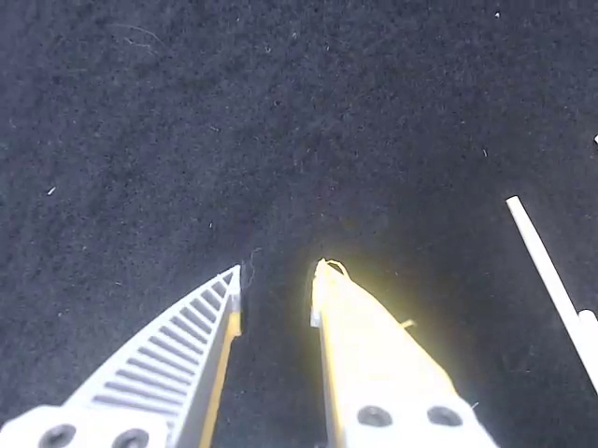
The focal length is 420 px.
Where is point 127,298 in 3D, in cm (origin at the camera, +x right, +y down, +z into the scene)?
(-5.7, 2.8, 15.0)

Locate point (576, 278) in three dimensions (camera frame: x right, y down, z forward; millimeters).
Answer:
(117, 25, 173)

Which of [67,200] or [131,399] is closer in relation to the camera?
[131,399]

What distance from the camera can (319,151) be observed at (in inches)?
6.38

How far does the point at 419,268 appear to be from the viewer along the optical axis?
0.164m

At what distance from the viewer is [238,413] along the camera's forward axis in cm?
15.2

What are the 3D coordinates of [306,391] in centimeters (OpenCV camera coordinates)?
(0.7, 6.3, 15.5)

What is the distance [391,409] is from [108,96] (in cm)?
13.9

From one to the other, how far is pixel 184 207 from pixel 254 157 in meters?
0.032

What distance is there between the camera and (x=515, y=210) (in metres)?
0.171

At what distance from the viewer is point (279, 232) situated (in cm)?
15.8

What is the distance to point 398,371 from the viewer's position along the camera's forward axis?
8.8 cm

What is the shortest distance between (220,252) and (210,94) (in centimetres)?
5.9

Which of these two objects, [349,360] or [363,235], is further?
[363,235]

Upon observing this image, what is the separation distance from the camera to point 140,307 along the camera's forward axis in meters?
0.150

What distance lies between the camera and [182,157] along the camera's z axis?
0.156 m

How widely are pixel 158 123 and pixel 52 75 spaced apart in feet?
0.134

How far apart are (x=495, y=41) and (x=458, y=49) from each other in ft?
0.056

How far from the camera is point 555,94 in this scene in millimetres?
177

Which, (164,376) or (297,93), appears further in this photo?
(297,93)

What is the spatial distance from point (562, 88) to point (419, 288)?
4.12 inches
